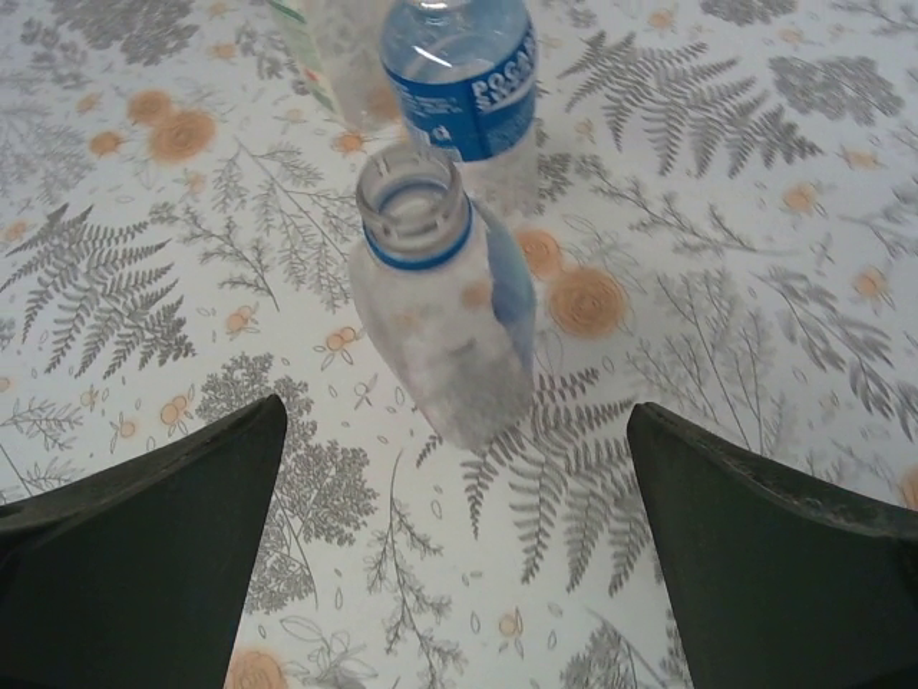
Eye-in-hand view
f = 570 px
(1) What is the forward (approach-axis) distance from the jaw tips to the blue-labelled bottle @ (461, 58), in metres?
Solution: Estimated 0.134 metres.
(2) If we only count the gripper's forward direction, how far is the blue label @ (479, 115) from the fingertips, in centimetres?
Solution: It's 13.3 centimetres.
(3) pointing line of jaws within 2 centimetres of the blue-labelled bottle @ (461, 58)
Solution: no
